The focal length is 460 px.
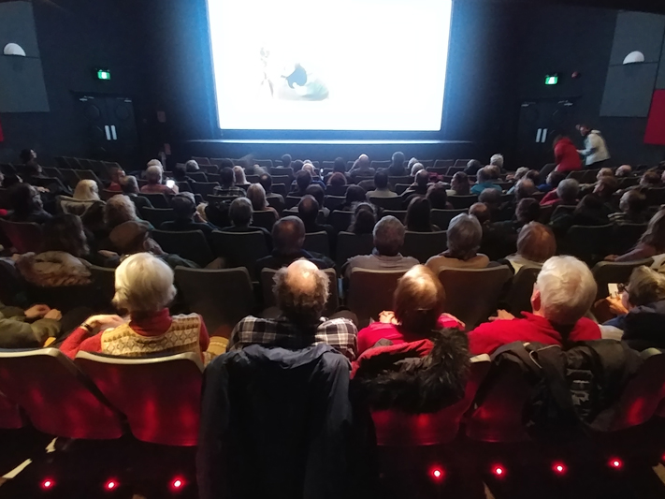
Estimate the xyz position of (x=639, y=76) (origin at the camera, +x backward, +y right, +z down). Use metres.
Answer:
(-9.76, 6.47, -3.65)

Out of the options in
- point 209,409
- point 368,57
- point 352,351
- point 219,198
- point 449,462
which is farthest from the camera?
point 368,57

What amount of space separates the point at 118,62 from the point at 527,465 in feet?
42.5

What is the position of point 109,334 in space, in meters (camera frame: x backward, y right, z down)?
(-2.05, -1.00, 0.38)

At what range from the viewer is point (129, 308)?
201 centimetres

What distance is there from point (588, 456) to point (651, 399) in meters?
0.51

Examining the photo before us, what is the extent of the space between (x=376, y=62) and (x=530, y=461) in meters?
9.61

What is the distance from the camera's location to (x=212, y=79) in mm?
11010

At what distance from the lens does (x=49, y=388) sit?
197 centimetres

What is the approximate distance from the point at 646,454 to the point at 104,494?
2.82 m

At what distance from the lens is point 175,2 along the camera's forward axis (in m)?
11.1

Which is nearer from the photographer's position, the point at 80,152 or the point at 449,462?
the point at 449,462

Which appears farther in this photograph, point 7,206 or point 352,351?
point 7,206

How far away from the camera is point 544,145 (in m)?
11.9

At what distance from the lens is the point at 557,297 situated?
6.56 feet

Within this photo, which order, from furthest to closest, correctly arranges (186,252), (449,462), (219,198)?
(219,198) → (186,252) → (449,462)

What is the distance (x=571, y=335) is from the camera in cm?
206

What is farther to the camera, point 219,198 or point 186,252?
point 219,198

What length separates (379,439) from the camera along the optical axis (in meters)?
2.10

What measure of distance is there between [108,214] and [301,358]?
9.39 ft

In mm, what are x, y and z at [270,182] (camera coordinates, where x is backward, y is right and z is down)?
(-6845, -920, -1003)

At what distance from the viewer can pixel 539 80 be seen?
11.9 m

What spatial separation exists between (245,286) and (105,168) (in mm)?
8039
